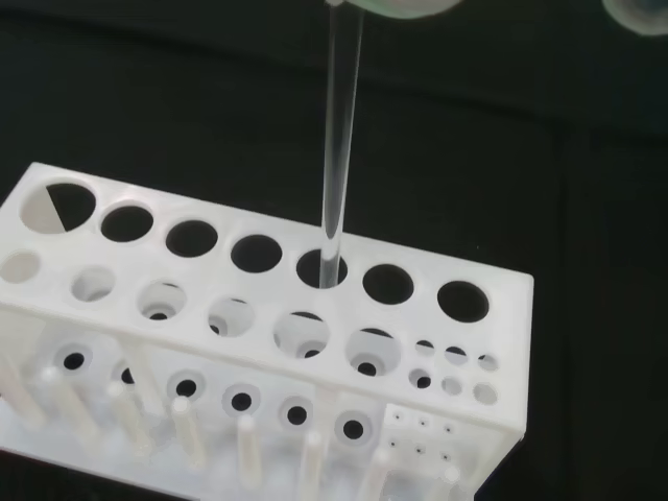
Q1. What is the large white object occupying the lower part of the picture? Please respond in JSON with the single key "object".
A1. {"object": "test tube rack"}

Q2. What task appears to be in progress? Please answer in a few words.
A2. Placing or removing a glass tube

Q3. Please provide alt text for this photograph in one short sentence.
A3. A clear tube stands in one hole of a white test tube rack against a black background.

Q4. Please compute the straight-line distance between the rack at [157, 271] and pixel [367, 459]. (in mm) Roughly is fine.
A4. 133 millimeters

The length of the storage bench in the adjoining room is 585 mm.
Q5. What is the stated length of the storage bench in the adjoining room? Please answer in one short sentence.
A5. The storage bench in the adjoining room is stated to be 585 mm long.

